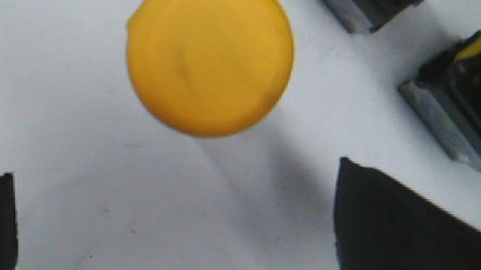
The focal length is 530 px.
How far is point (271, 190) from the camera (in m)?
0.192
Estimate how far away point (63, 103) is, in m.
0.194
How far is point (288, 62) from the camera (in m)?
0.121
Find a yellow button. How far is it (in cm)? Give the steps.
Location: (210, 50)
Edges: (127, 52), (293, 52)
Span in the image = 293 - 127 = 166 px
True span ~ 3.8 cm
Depth = focal length * true span / span in the image = 530 * 3.8 / 166 = 12.1 cm
